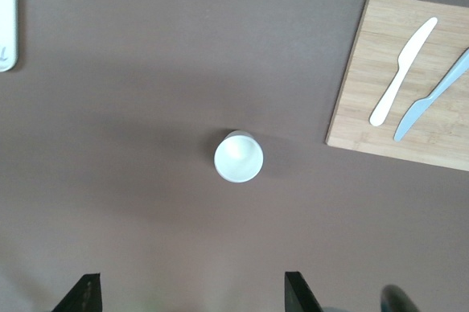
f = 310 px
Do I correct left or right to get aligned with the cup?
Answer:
right
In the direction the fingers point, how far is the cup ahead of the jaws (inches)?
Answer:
13.7 inches
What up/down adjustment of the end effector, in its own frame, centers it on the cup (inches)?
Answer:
up by 1.3 inches
